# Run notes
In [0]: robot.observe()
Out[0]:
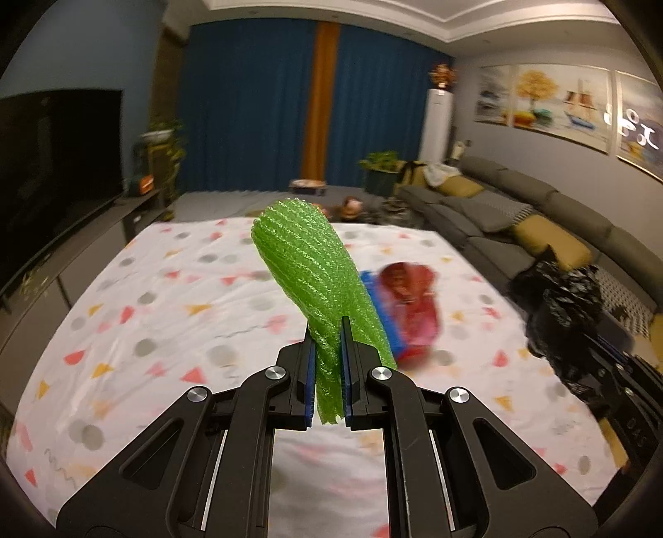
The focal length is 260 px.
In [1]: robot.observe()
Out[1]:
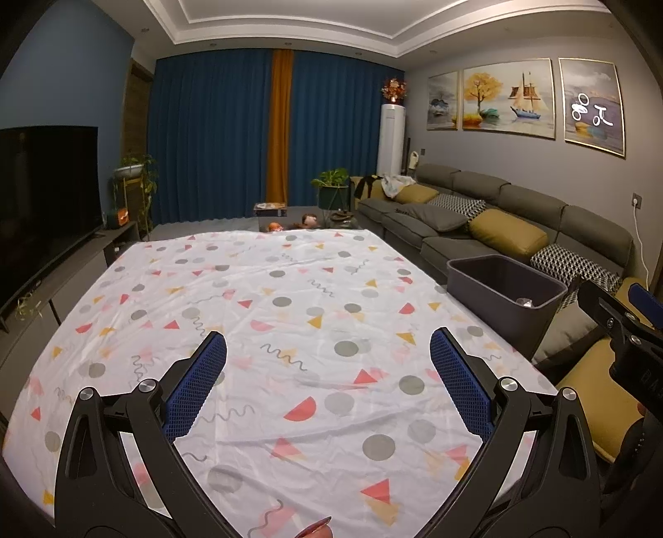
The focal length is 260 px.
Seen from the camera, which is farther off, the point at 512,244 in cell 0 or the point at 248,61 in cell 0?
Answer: the point at 248,61 in cell 0
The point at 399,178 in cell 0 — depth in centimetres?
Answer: 261 cm
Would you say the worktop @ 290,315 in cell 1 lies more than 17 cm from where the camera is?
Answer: yes
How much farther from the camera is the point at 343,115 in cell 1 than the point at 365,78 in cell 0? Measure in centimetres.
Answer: 52 cm
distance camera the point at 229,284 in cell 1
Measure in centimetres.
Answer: 45 cm
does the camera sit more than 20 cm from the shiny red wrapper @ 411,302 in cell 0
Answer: yes
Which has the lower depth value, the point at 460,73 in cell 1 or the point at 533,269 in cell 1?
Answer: the point at 533,269 in cell 1
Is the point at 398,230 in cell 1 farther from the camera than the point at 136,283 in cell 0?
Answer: yes
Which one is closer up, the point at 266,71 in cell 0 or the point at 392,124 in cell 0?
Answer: the point at 266,71 in cell 0
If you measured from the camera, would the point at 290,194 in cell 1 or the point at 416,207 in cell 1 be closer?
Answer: the point at 416,207 in cell 1
